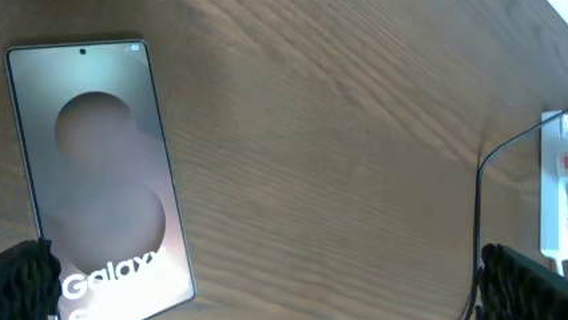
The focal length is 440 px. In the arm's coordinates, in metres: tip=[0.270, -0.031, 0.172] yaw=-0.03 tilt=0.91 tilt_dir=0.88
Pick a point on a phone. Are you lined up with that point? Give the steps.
Phone: at (83, 95)
Going straight down, the gripper lands at: (69, 230)
Gap right in the image ≈ -0.001 m
Gap up in the image ≈ 0.072 m
Image right, in the arm's axes = (cos(yaw), sin(yaw)) = (cos(-0.03), sin(-0.03)) = (1.000, -0.030)
Image up, in the arm's axes = (-sin(yaw), cos(yaw)) = (0.030, 1.000)
Move = gap right × image right + gap up × image up = -0.001 × (1.000, -0.030) + 0.072 × (0.030, 1.000) = (0.001, 0.072) m
Target = tip + move = (0.270, -0.031) + (0.001, 0.072) = (0.271, 0.041) m
Distance to move = √(0.001² + 0.072²) = 0.072 m
Lined up (within 0.02 m)? 0.072 ≥ 0.02, so no
